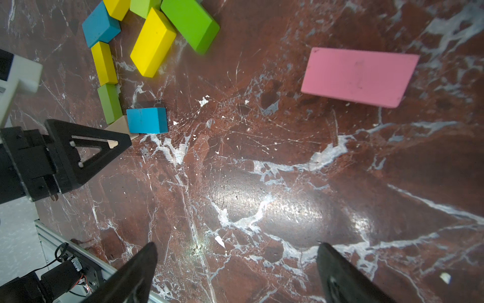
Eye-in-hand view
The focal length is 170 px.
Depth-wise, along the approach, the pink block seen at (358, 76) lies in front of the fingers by 6.0 centimetres.
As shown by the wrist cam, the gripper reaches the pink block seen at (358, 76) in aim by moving up.
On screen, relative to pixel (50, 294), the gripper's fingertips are higher.
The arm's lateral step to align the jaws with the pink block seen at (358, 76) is 8.0 centimetres right.
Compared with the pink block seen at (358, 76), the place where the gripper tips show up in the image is lower.
